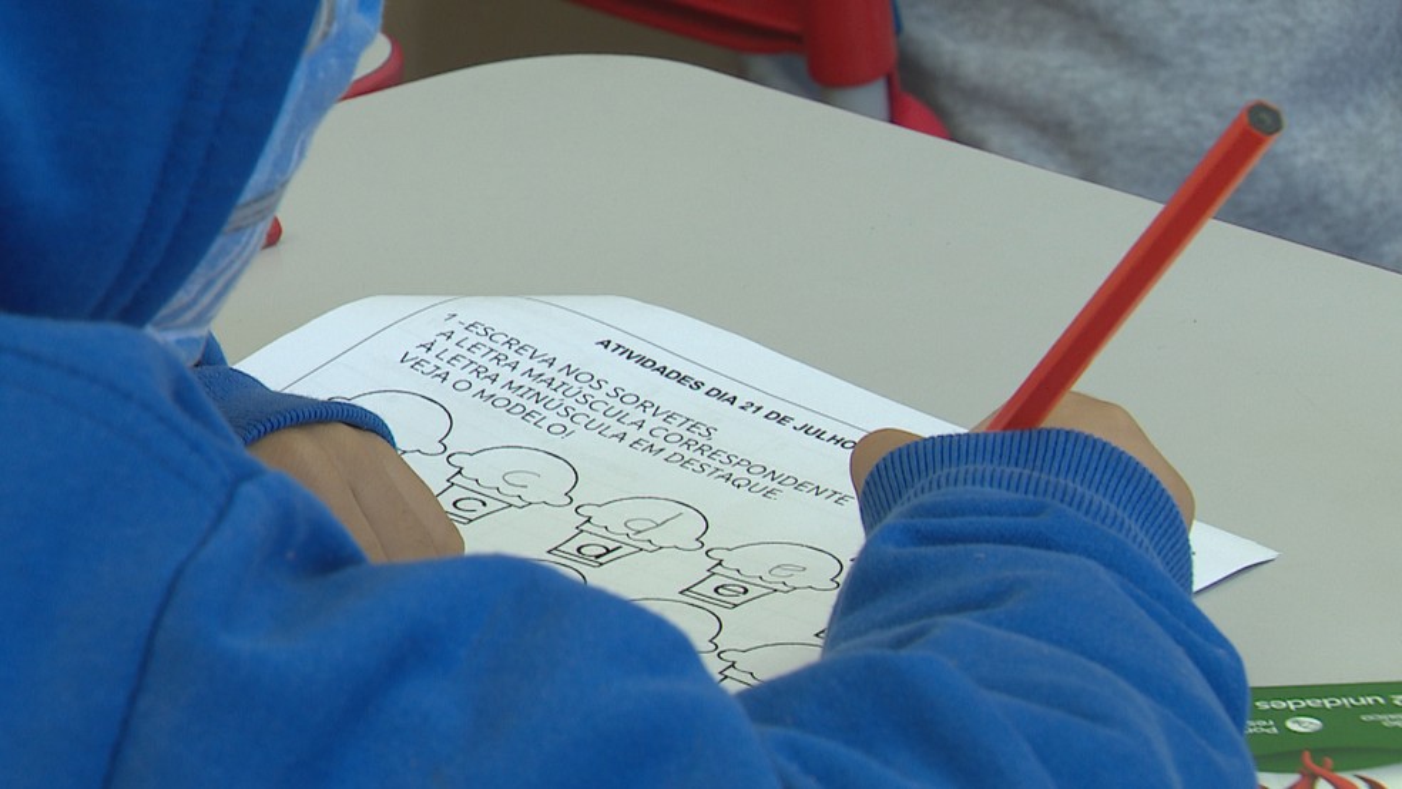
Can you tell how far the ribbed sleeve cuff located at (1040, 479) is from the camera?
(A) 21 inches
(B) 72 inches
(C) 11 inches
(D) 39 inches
(A) 21 inches
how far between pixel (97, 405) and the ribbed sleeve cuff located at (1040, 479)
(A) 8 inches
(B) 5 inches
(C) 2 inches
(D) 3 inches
(A) 8 inches
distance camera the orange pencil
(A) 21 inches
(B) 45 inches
(A) 21 inches
